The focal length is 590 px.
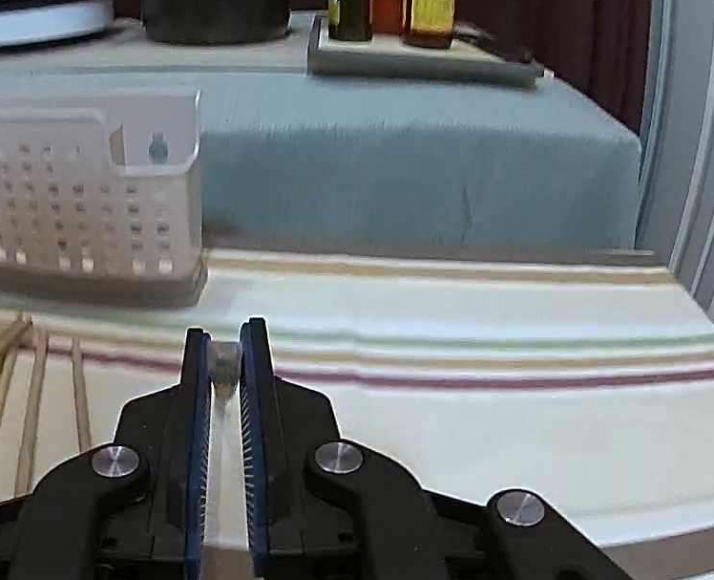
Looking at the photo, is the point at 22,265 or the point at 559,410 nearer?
the point at 559,410

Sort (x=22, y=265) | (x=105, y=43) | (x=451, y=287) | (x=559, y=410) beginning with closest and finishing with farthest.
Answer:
(x=559, y=410) < (x=22, y=265) < (x=451, y=287) < (x=105, y=43)

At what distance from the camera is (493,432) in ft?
1.074

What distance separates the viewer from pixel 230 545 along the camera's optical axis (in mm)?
245

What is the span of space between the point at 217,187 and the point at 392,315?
0.276 metres

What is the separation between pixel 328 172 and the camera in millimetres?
601

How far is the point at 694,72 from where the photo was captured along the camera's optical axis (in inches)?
34.07

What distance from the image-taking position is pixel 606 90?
92.8cm

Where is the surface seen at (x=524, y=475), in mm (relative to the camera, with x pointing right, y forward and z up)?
(93, 299, -100)

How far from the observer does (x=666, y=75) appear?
96.0 cm

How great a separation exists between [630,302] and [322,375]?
27.4cm

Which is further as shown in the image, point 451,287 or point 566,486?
point 451,287

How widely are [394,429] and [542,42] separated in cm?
89.8

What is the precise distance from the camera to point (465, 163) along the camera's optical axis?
604 mm

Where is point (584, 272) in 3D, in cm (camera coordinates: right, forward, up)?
(20.5, 49.9, 0.9)

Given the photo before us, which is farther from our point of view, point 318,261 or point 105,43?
point 105,43

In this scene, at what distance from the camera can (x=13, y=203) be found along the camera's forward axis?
0.362 m

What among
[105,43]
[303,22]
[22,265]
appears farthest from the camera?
[303,22]

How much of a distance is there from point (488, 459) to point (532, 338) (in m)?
0.128

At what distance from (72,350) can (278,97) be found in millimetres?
372

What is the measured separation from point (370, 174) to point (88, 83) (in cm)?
35.2

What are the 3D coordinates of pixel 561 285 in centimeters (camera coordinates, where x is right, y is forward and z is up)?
(17.5, 47.9, 0.0)

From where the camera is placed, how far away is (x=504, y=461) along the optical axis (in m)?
0.308
